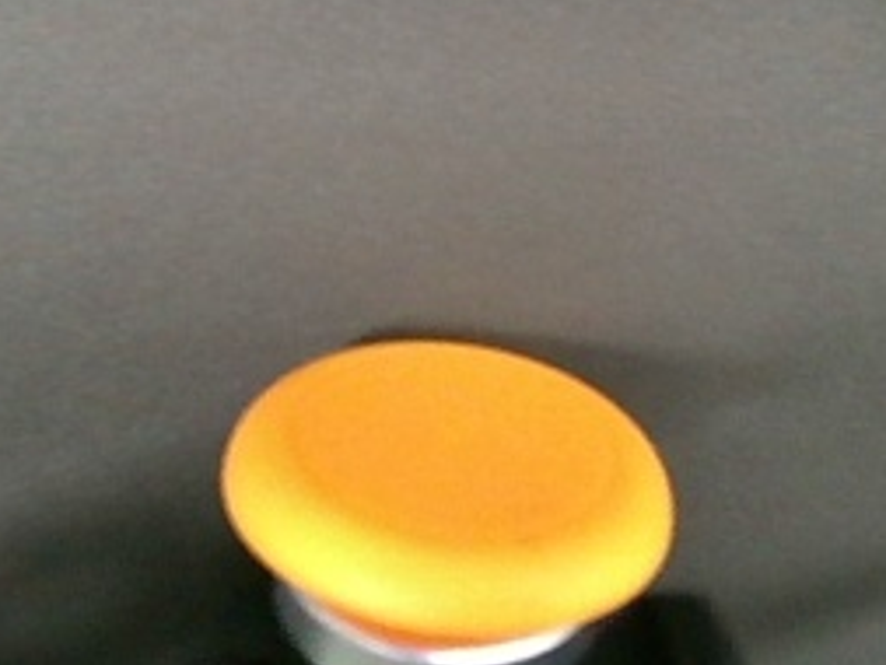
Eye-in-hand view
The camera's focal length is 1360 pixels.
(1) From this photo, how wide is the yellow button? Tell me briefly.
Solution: 0.040 meters
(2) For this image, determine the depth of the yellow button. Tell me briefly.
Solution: 0.119 meters, roughly.
